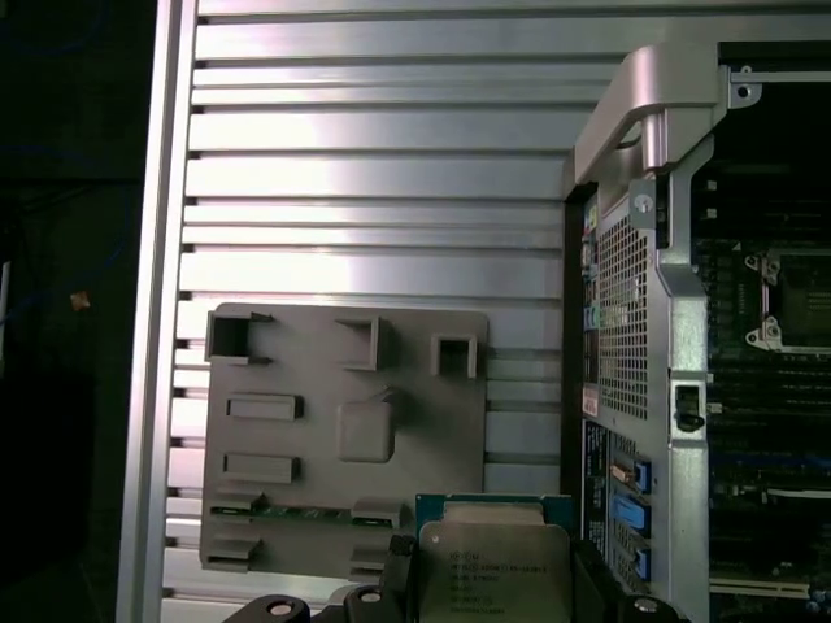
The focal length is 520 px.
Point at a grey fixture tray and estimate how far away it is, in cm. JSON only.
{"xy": [343, 430], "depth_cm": 25.8}
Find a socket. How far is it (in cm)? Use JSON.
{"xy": [793, 300], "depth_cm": 36.2}
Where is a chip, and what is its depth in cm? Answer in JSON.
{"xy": [495, 565], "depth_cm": 12.2}
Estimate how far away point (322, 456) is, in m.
0.40
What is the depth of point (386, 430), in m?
0.26
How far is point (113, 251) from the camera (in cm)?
128.4
